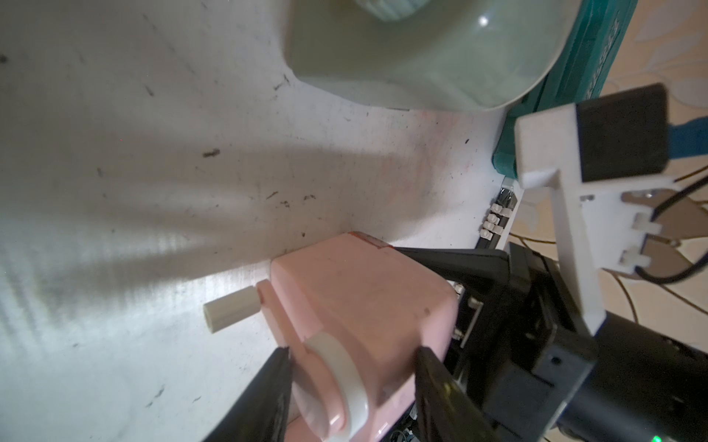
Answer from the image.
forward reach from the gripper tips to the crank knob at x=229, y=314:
0.7 inches
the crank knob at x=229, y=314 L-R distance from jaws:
left: 2.1 inches
